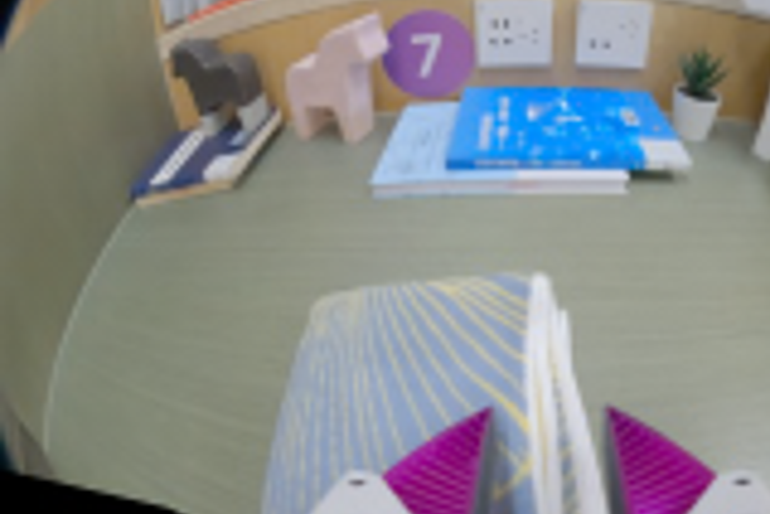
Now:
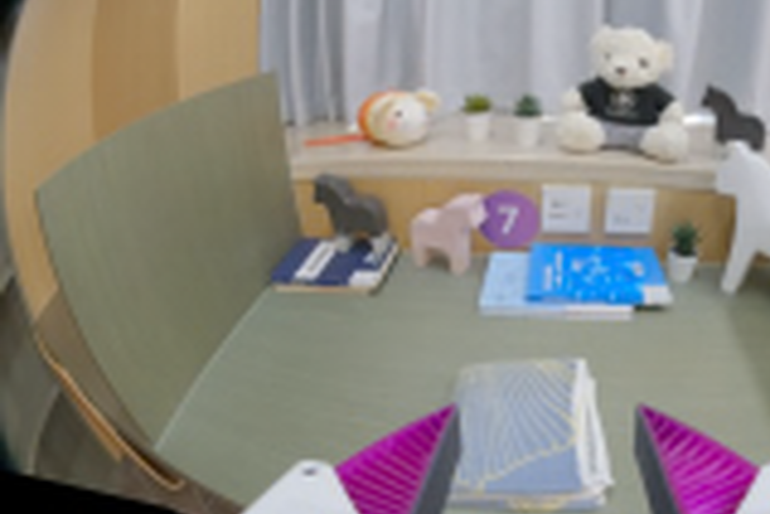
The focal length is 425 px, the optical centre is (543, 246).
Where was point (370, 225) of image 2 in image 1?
[235, 90]
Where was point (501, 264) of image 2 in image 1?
[414, 120]
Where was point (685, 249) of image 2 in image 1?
[700, 90]
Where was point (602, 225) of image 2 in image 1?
[571, 54]
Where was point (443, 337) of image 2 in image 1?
[312, 240]
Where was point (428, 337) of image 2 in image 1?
[291, 242]
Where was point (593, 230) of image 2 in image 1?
[556, 62]
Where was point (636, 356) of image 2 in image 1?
[641, 258]
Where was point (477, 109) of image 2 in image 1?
out of view
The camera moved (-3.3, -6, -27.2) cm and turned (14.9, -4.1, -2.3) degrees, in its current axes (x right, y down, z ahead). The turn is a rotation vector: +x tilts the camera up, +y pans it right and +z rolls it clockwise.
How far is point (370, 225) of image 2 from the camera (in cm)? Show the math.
In image 1: (235, 90)
Lens distortion: too large to triangulate
Estimated depth ≈ 72.9 cm
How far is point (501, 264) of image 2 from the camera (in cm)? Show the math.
In image 1: (414, 120)
Lens distortion: too large to triangulate
Estimated depth ≈ 77.5 cm
